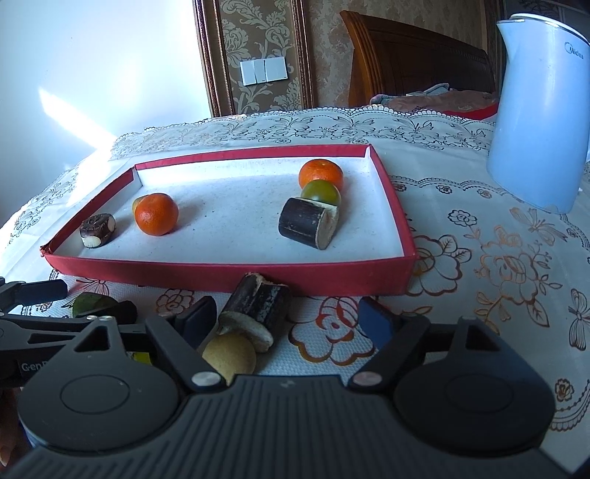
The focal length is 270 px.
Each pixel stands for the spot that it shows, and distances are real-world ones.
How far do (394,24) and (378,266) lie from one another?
146.0 centimetres

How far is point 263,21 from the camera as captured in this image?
751 millimetres

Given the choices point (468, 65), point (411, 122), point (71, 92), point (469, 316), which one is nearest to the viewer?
point (469, 316)

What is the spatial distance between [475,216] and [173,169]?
0.358 meters

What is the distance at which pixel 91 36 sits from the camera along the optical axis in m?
0.538

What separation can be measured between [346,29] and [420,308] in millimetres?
1260

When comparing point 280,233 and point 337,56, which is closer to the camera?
point 280,233

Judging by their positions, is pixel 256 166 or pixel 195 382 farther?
pixel 256 166

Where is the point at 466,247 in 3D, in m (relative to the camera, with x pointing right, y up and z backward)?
(0.147, -0.012, -0.189)

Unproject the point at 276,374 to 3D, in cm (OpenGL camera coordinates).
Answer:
(-0.5, -7.6, -13.5)

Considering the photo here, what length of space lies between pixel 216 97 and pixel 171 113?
166 mm

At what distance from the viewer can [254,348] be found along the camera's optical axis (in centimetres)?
13.6

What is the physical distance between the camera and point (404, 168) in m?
0.308

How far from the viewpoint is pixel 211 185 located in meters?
0.320

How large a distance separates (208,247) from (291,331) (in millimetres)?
108

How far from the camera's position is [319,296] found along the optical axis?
0.564ft

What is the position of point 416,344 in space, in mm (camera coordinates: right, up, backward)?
(38, -33, -69)

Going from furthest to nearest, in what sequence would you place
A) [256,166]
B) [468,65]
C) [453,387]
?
1. [468,65]
2. [256,166]
3. [453,387]

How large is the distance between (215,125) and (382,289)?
54.6 cm

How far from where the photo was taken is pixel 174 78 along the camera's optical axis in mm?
749

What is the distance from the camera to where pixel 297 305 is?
0.171 m

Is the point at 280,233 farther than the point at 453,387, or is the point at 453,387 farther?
the point at 280,233

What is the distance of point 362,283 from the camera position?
15.9 cm
